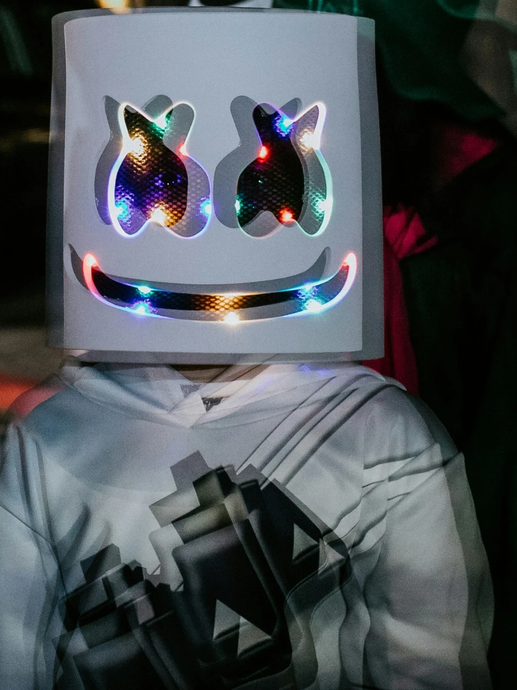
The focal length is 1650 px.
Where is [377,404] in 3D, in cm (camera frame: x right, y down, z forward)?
(12, 6, 172)

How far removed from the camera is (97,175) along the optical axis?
66.0 inches

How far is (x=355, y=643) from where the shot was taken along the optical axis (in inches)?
68.5

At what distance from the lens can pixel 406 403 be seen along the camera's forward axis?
1.75 m

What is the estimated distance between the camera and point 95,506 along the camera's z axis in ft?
5.58

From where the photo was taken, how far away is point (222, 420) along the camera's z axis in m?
1.71

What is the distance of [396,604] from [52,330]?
461 millimetres

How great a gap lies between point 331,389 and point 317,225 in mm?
174

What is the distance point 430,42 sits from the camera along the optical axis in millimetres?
2440

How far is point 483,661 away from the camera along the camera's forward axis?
176 cm

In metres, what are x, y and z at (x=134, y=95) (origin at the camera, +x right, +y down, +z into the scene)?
(-0.12, -0.25, 1.65)

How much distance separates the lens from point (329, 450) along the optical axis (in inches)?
66.8

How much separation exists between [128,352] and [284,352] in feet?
0.52

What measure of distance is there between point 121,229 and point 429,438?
0.39 meters

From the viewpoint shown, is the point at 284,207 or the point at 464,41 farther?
the point at 464,41

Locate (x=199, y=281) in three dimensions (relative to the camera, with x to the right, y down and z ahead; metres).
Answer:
(-0.06, -0.06, 1.67)

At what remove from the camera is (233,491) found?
1695mm

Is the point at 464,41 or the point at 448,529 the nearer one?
the point at 448,529

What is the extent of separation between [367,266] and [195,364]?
0.67ft

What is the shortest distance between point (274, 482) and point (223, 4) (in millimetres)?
1538

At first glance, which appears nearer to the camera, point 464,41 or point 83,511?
point 83,511
